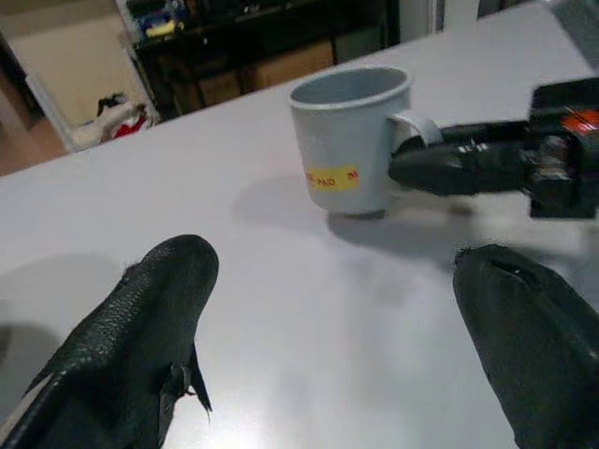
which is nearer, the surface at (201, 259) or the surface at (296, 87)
surface at (201, 259)

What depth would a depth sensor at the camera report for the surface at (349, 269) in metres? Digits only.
0.276

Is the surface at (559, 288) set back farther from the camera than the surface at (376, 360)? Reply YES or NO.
NO

